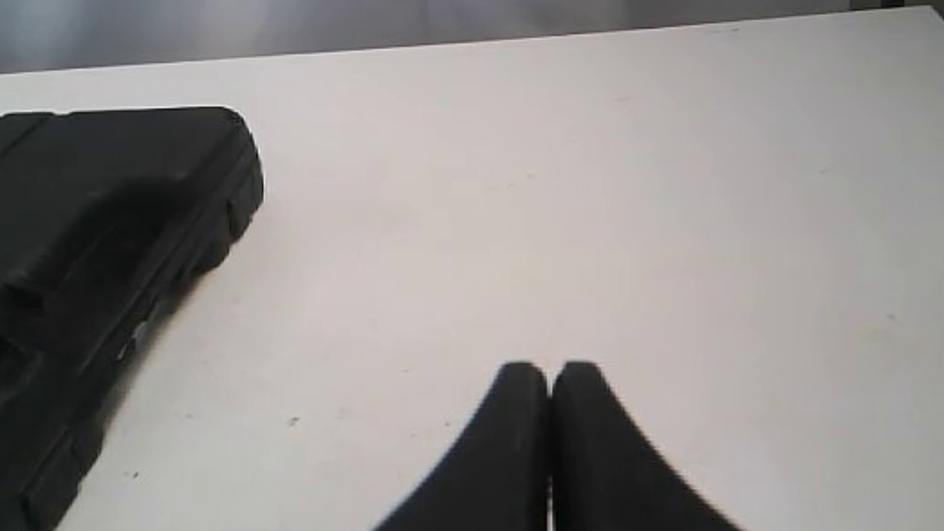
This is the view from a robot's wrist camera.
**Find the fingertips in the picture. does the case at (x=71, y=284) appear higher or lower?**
Higher.

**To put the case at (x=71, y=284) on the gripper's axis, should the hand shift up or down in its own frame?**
Down.

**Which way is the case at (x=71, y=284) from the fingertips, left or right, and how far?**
Left: 7.7 inches.

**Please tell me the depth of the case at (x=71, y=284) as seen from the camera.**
15.0 inches.

